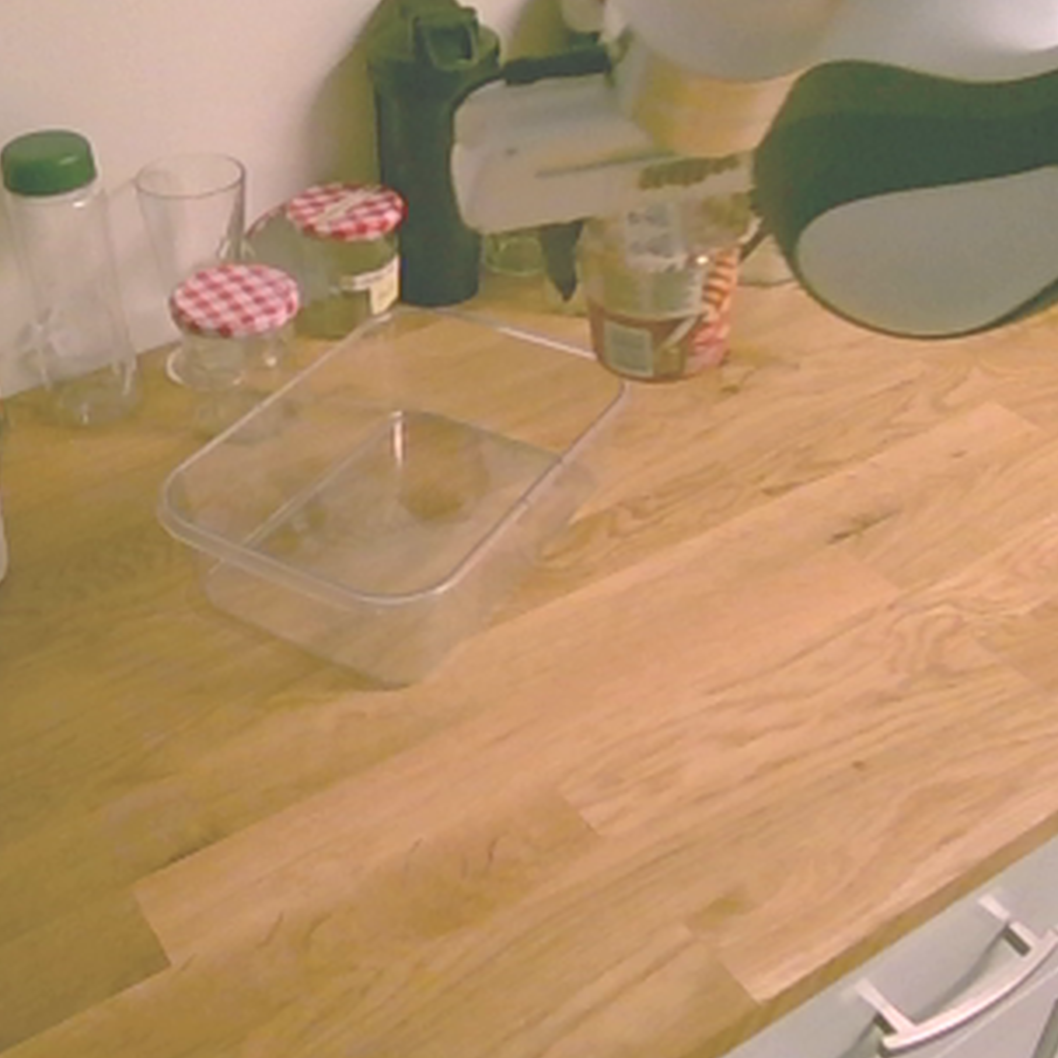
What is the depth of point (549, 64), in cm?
53.3
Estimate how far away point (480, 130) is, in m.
0.56
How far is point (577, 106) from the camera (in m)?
0.55
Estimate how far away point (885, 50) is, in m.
0.39
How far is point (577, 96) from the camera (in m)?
0.55
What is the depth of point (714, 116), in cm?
50.8
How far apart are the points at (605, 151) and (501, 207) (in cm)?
5.0
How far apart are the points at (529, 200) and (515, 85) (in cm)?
6.6
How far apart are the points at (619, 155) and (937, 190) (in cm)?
21.3
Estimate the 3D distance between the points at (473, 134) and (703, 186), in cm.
11.2
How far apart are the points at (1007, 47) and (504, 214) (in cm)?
25.4
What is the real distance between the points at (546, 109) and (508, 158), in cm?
2.4
